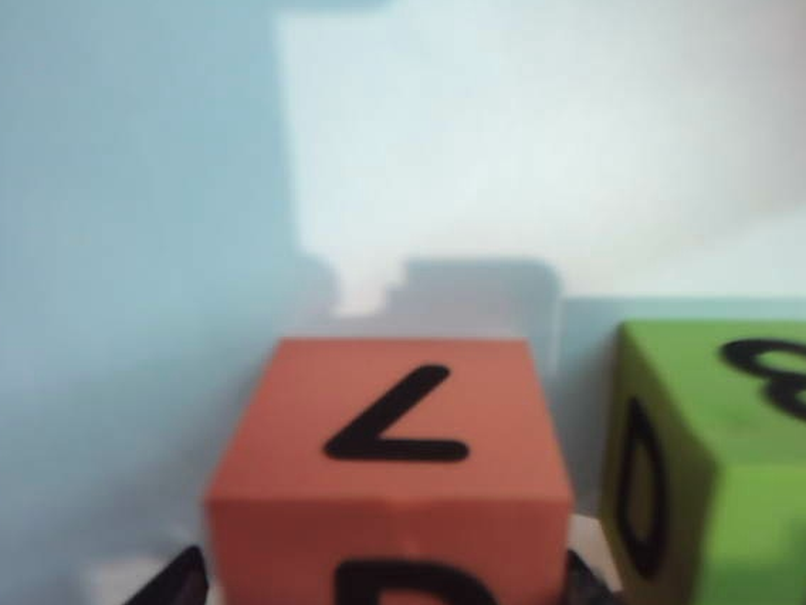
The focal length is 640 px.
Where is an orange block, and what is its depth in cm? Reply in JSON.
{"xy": [389, 490], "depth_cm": 8.4}
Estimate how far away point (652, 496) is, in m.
0.111
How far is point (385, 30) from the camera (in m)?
0.107
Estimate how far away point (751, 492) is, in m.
0.088
